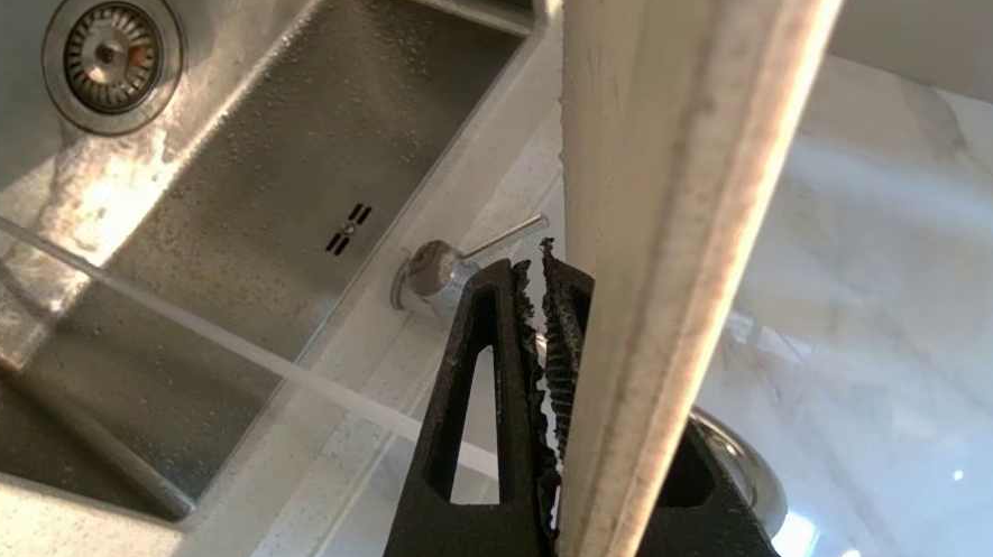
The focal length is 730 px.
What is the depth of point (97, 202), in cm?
57.0
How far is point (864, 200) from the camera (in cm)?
63.9
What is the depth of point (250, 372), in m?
0.548
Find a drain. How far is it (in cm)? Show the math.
Location: (113, 31)
Edge pixels: (43, 56), (181, 56)
Apparent size = 181 - 43 = 138 px
Actual size ≈ 10.6 cm
Distance from the camera = focal length · actual size / apparent size = 730 · 10.6 / 138 = 56.1 cm
